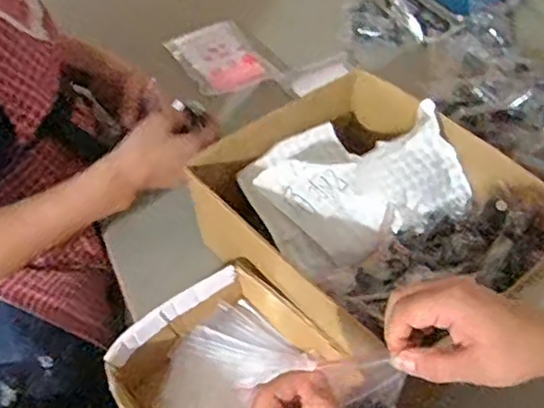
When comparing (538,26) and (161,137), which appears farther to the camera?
(538,26)

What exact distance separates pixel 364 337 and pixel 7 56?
42.9 cm

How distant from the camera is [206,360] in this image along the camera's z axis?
2.023 feet

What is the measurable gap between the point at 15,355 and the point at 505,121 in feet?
2.155

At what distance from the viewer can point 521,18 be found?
1004mm

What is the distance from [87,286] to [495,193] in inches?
19.07

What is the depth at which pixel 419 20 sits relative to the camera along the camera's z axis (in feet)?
3.292

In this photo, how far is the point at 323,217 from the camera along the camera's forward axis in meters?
0.652

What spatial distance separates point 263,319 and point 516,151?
0.362 m

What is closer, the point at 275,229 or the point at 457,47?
the point at 275,229

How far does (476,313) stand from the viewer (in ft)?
1.288

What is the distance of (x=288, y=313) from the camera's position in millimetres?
603

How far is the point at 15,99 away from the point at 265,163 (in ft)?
0.839

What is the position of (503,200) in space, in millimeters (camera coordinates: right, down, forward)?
(249, -3, 654)

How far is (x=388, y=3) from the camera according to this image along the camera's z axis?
1.055 meters

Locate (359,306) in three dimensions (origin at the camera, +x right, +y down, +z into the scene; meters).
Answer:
(0.081, 0.094, 0.558)

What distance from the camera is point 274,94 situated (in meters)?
0.946

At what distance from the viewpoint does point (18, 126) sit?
2.085 ft

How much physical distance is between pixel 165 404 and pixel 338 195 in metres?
0.276

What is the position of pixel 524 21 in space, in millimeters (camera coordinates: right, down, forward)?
(406, -290, 1001)

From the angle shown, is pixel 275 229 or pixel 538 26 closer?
pixel 275 229
